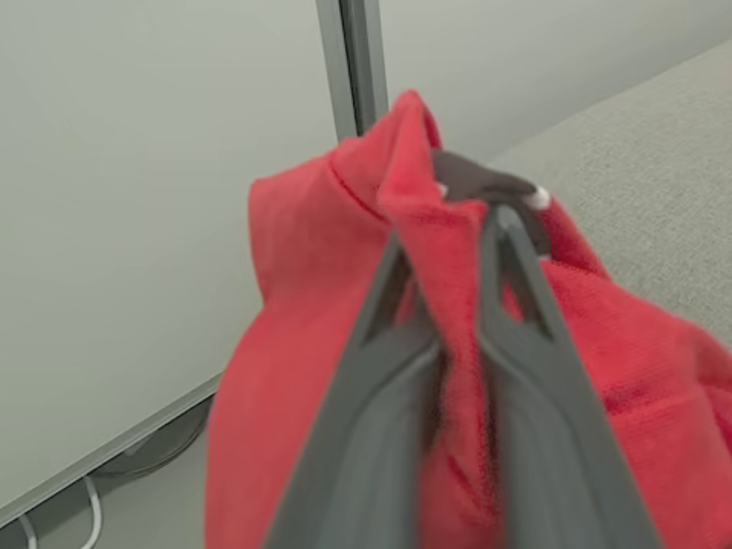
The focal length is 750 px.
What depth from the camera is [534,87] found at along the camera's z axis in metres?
0.951

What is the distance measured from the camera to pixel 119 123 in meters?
0.643

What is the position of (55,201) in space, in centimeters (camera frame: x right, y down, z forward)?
(-24.9, -6.2, 64.1)

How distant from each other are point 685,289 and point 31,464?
59.9 centimetres

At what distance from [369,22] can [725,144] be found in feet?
1.268

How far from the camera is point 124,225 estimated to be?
2.264 ft

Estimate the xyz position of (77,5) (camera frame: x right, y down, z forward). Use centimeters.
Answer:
(-21.9, -20.6, 58.0)

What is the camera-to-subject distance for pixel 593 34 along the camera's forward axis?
3.200 ft

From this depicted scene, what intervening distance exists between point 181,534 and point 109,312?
0.762 ft

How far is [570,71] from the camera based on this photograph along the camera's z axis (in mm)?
979

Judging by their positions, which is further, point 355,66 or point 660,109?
point 355,66

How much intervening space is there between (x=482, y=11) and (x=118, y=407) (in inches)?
22.38

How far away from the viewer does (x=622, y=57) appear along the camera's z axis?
103.9 cm

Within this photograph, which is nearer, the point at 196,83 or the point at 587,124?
the point at 587,124

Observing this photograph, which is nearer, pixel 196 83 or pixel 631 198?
pixel 631 198

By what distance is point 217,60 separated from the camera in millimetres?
670

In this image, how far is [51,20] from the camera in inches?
22.64
